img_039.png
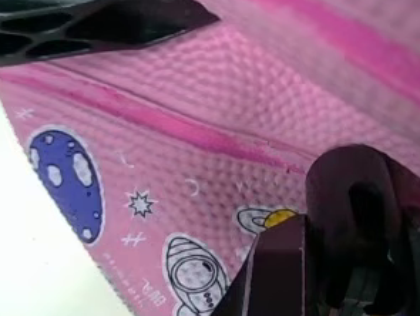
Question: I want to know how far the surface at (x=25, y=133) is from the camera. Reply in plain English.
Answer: The surface at (x=25, y=133) sits about 11.6 cm away.

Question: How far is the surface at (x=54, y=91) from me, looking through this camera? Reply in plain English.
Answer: Estimated at 10.8 cm.

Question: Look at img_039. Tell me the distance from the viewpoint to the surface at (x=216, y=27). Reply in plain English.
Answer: Around 8.6 cm.

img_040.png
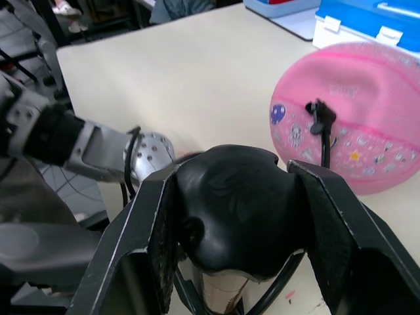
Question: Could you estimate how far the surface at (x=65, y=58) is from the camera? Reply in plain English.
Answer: 64.4 cm, roughly.

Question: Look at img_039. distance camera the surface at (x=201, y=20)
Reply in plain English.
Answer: The camera is 8.5 cm from the surface at (x=201, y=20).

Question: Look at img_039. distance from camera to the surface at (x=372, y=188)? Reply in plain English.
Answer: It's roughly 8.8 cm from the lens.

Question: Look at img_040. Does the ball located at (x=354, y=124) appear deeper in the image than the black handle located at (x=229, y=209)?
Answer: Yes.

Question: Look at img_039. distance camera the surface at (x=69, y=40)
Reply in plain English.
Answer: Roughly 8.7 cm from the viewpoint.

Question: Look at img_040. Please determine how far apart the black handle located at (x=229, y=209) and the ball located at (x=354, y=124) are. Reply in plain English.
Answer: 22.9 cm

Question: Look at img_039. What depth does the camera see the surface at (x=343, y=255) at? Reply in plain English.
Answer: Depth: 8.3 cm.

